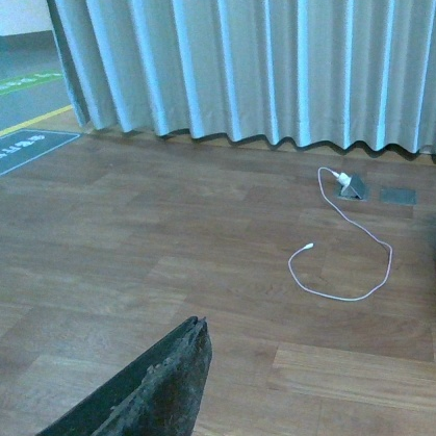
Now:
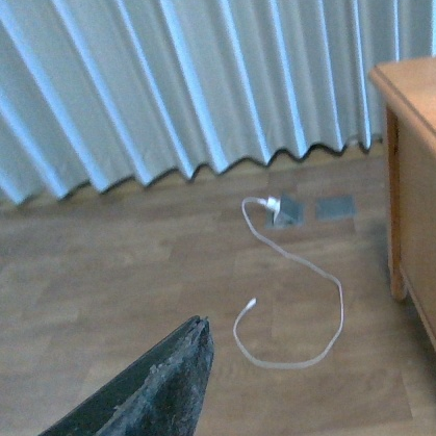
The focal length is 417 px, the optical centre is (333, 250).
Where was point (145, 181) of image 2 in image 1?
[235, 139]
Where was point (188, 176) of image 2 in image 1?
[273, 144]
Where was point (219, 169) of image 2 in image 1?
[301, 144]
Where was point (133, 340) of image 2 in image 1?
[201, 249]
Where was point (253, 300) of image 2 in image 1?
[310, 244]
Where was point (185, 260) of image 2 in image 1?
[257, 203]
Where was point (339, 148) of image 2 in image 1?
[413, 151]
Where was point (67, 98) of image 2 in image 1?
[195, 50]
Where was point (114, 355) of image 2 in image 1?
[183, 255]
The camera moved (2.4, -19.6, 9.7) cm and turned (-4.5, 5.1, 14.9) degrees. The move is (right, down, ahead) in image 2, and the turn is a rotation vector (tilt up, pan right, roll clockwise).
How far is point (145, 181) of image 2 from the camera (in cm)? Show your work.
Same point in image 1: (235, 139)
Lens distortion: small
Corrected for the turn = (235, 139) rotated by (4.5, -5.1, -14.9) degrees = (161, 135)
Disparity in y = 135 - 181 = -46 px
Pixels from centre = 135 - 250 = -115 px
Depth = (focal length * move down - pixels from centre * move ahead) / disparity = (417 * (-19.6) - (-115) * 9.7) / (-46) = (-8173.2 - (-1115.5)) / (-46) = -7057.7 / (-46) = 153.4 cm
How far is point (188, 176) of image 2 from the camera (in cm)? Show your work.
Same point in image 1: (273, 144)
Lens distortion: small
Corrected for the turn = (273, 144) rotated by (4.5, -5.1, -14.9) degrees = (202, 131)
Disparity in y = 131 - 176 = -45 px
Pixels from centre = 131 - 250 = -119 px
Depth = (focal length * move down - pixels from centre * move ahead) / disparity = (417 * (-19.6) - (-119) * 9.7) / (-45) = (-8173.2 - (-1154.3)) / (-45) = -7018.9 / (-45) = 156.0 cm
